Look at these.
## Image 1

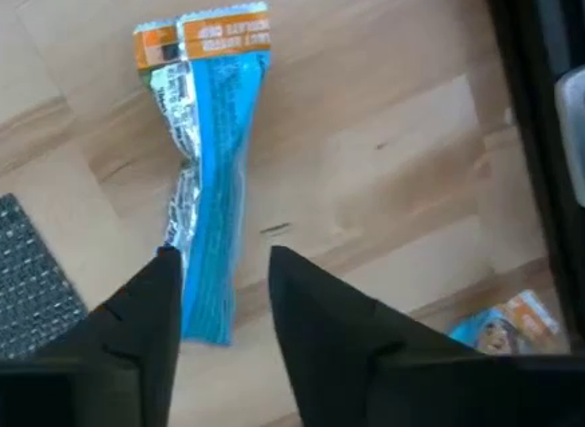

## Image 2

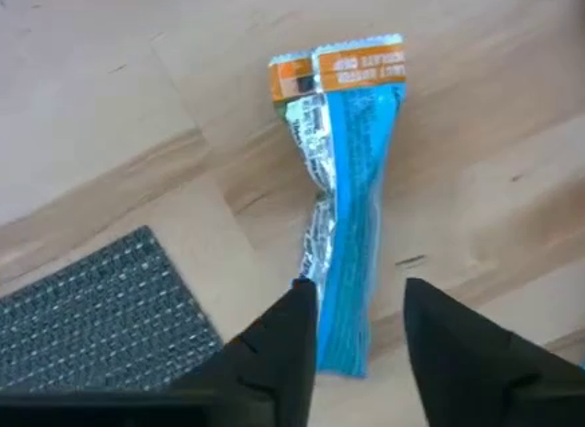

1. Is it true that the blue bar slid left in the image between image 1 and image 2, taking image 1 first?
No
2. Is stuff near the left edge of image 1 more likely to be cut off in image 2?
No
